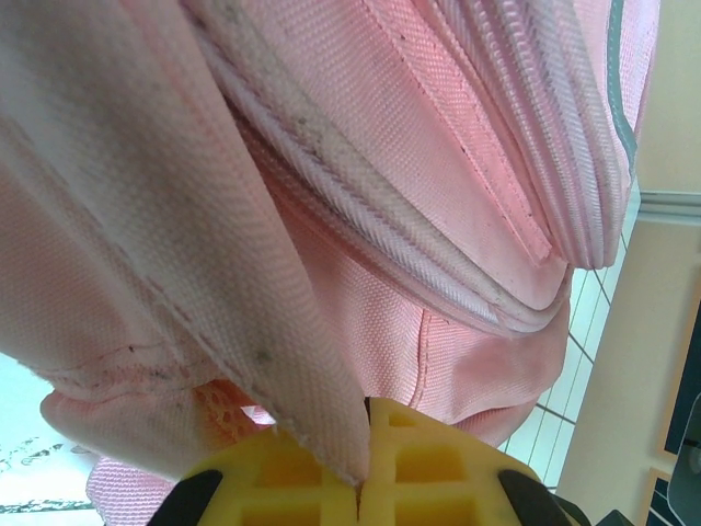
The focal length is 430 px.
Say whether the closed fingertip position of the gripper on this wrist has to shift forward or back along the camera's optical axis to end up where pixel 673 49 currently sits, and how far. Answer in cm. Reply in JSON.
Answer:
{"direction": "forward", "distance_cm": 39.9}

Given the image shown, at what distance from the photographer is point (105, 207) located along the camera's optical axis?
0.210ft

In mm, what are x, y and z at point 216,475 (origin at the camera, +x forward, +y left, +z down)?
(63, 19, 30)

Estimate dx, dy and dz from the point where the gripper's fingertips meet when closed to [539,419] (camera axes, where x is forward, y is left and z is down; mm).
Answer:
(429, -231, 152)

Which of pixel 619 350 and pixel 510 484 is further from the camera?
pixel 619 350

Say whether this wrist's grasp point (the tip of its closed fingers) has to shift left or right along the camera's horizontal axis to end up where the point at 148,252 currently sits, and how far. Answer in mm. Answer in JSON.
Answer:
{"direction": "left", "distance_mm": 32}

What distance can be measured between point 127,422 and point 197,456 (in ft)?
0.057

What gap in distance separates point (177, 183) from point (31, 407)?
4.35 inches

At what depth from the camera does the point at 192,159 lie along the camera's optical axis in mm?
61

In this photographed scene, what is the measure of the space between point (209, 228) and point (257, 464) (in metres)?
0.037

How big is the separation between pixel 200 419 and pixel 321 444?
0.036m

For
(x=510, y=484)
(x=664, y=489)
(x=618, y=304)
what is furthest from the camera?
(x=618, y=304)

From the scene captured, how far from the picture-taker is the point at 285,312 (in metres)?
0.066

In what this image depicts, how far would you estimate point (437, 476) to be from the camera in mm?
71

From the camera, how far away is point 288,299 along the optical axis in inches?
2.63

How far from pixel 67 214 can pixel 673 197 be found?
92.8cm

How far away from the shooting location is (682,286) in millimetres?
726

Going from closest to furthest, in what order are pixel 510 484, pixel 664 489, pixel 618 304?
pixel 510 484, pixel 664 489, pixel 618 304

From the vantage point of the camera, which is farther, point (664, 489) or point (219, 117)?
point (664, 489)

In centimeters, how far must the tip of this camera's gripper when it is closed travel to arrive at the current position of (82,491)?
11.0

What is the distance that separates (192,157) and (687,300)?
0.883 meters

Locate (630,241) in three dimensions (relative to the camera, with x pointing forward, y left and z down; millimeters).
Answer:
(788, -517, -44)

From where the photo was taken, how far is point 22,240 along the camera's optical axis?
3.30 inches

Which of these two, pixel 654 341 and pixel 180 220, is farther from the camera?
pixel 654 341

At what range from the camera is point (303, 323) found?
67 mm

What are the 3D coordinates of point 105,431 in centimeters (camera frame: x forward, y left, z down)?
(9.6, 5.4, 3.7)

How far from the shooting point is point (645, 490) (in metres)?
0.651
